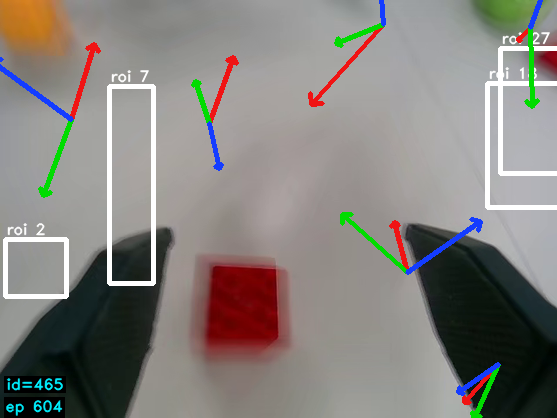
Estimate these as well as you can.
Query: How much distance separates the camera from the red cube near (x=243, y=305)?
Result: Depth: 0.136 metres.
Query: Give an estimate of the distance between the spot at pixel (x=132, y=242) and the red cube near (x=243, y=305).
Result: 0.066 metres or so.
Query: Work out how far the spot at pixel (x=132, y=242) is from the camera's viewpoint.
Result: I'd estimate 0.082 metres.
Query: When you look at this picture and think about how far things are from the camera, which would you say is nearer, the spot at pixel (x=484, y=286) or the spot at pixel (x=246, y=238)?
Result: Closer: the spot at pixel (x=484, y=286)
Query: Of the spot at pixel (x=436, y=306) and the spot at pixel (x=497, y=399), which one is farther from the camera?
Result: I'd go with the spot at pixel (x=436, y=306).
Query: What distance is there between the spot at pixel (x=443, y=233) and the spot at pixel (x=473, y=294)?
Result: 0.022 metres or so.
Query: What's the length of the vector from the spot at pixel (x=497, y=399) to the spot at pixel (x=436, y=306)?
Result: Roughly 0.025 metres.
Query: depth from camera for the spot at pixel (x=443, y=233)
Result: Looks like 0.089 metres.
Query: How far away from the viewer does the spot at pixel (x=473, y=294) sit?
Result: The depth is 0.070 metres.
